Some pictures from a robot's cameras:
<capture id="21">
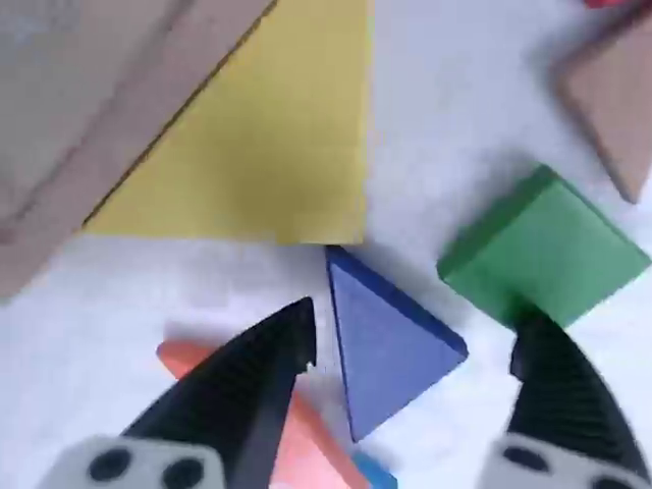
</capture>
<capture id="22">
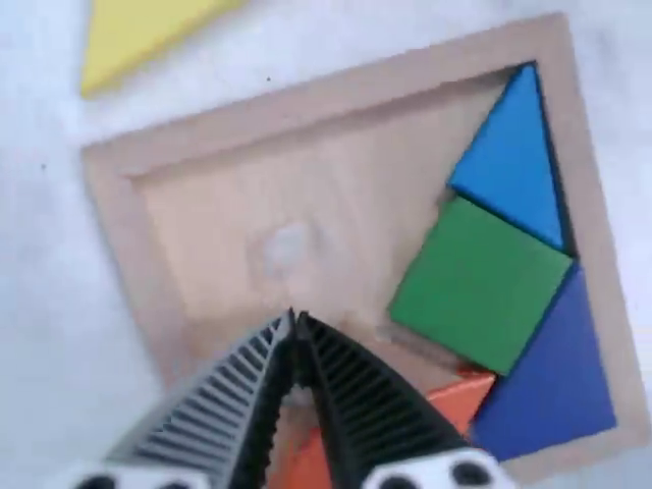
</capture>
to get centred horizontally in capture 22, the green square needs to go left.
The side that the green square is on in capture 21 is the right.
